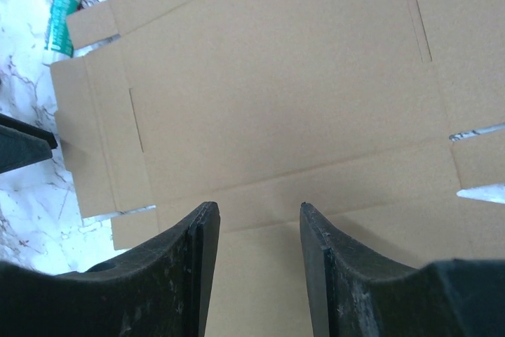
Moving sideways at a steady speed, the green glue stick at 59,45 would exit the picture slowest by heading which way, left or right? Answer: right
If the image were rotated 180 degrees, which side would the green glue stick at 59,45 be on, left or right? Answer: right
